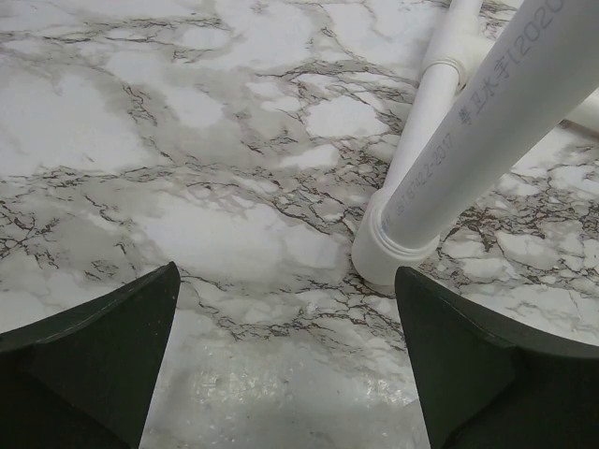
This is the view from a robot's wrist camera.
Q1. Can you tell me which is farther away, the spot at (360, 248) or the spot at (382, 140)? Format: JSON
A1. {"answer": "spot at (382, 140)"}

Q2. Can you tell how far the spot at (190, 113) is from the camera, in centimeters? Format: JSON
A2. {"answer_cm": 24.2}

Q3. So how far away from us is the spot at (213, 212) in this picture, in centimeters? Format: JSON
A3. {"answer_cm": 21.0}

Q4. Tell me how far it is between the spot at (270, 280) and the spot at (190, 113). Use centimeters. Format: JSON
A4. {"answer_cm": 12.7}

